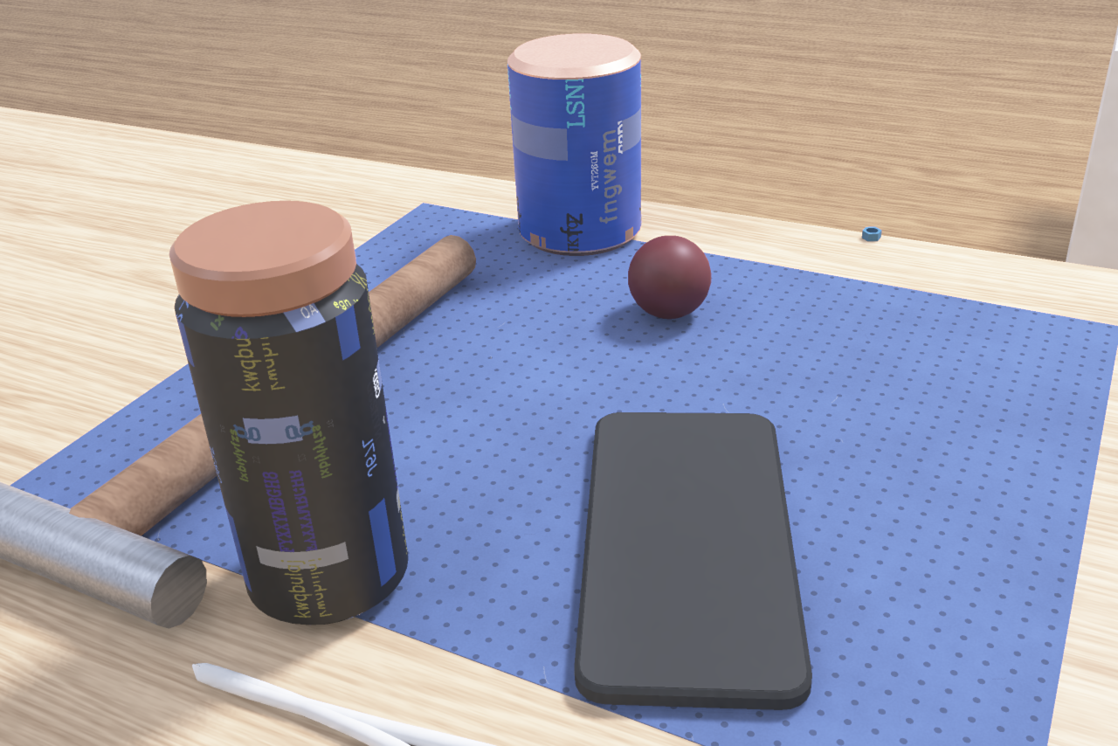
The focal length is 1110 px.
Let me know the depth of pixel x=364, y=487. Use centimetres. No need to be exact. Answer: I'd say 37 cm.
What's the camera's distance to pixel x=1006, y=22 in centimetres? No need to be exact. Answer: 372 cm.
Depth reading at the ball near x=669, y=277 in centimetres? No need to be exact. Answer: It's roughly 55 cm from the lens.
What's the depth to the hammer near x=169, y=478 in centimetres? No need to be exact. Answer: It's about 44 cm away.
Measure the straight-line distance from the ball near x=669, y=277 to the hammer near x=169, y=478. Use centimetres. No need to be exact. Answer: Best guess: 25 cm.
What is the true 3D distance from the can near x=576, y=142 to the nut near x=872, y=234 in centimetres? No need to be exact. Answer: I'd say 18 cm.
